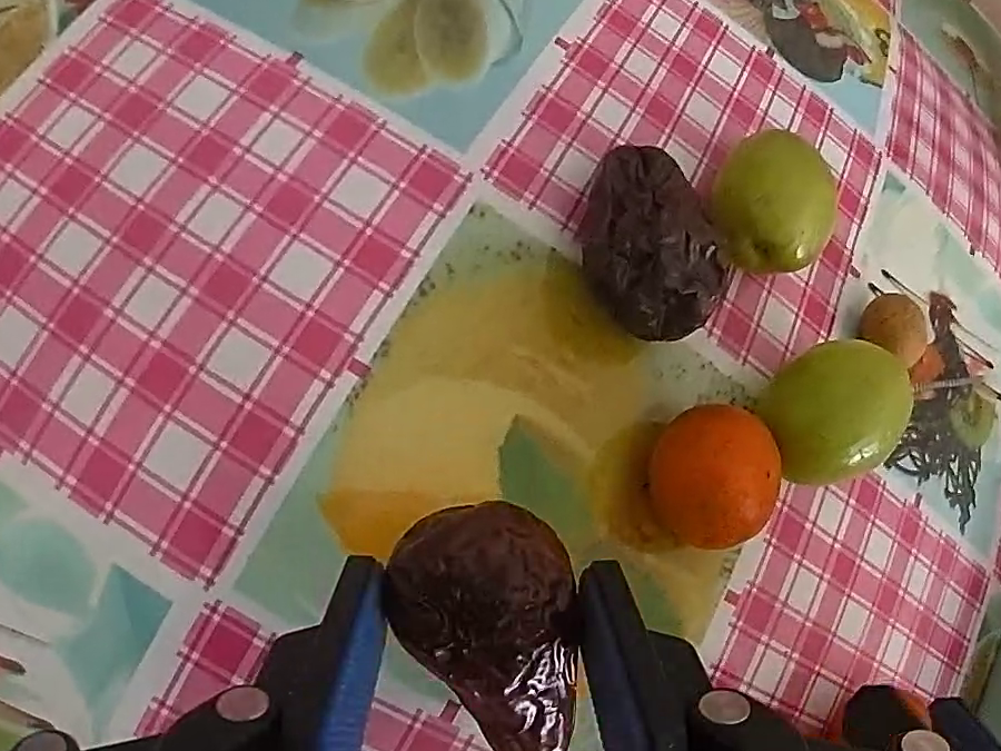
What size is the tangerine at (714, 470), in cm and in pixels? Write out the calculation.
Actual size ≈ 3.4 cm
Edge pixels: (714, 405), (714, 549)
Size in the image = 549 - 405 = 144 px
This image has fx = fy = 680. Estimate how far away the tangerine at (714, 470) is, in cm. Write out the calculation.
Depth = focal length × actual size / size in the image = 680 × 3.4 / 144 = 16.1 cm
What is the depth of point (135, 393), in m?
0.14
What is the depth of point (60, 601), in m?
0.13
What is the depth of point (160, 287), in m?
0.15
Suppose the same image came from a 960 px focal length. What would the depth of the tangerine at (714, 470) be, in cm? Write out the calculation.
Depth = focal length × actual size / size in the image = 960 × 3.4 / 144 = 22.7 cm
